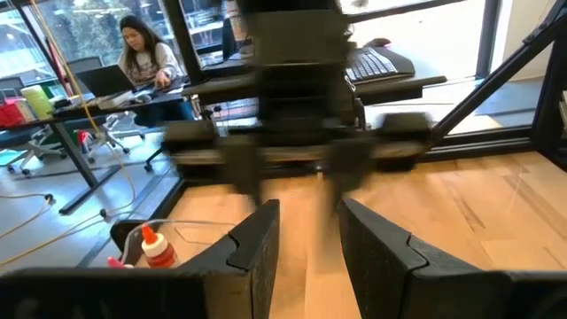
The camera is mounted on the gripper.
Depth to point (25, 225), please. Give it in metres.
2.12m.
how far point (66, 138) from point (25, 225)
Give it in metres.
0.70m.
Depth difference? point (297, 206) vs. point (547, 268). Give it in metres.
0.18m.
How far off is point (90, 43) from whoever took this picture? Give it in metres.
2.78m.
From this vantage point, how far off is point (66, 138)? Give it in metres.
2.22m.
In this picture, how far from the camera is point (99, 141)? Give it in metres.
3.18m.
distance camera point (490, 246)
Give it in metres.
0.37m.
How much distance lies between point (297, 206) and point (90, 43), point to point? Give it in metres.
3.22m.
